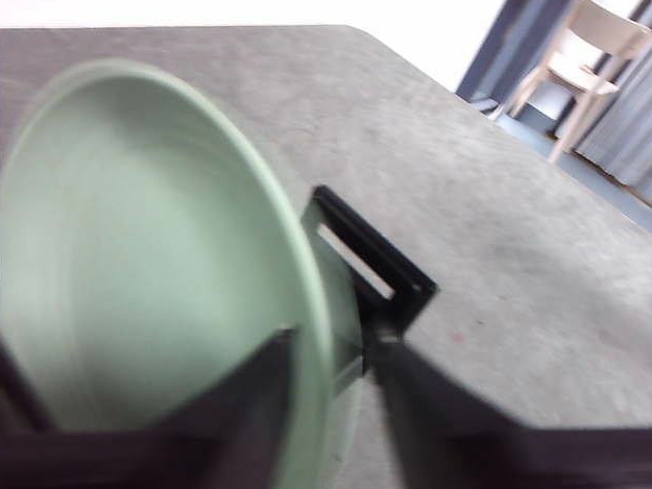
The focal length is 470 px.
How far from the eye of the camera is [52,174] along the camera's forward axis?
0.707 feet

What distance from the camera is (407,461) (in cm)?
9.8

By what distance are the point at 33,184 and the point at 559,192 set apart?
0.672m

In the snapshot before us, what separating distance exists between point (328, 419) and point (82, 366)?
13.3 centimetres

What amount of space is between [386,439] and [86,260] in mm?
217

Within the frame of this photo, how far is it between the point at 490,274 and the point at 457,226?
71 mm

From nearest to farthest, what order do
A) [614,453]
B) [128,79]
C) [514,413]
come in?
[614,453], [128,79], [514,413]

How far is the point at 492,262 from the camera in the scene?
19.97 inches

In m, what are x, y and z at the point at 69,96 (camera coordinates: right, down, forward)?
(-0.106, -0.061, 0.199)

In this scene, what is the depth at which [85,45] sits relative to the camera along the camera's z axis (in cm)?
54.2

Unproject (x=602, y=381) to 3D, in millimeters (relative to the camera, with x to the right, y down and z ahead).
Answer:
(253, 125, 431)

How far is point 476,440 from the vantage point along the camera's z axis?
65 mm

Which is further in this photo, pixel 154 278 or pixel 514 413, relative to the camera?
pixel 514 413

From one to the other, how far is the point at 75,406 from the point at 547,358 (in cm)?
38.0

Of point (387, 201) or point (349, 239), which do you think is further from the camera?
point (387, 201)

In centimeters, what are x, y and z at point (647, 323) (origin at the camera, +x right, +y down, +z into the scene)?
(35.7, 8.8, 52.2)

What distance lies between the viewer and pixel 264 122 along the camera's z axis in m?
0.554

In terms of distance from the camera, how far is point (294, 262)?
165 mm

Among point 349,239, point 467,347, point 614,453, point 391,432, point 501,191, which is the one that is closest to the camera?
point 614,453

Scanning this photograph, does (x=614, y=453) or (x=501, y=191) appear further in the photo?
(x=501, y=191)

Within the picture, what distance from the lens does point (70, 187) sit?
0.217 m

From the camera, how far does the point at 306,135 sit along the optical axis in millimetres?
566

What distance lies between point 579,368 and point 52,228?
433 mm
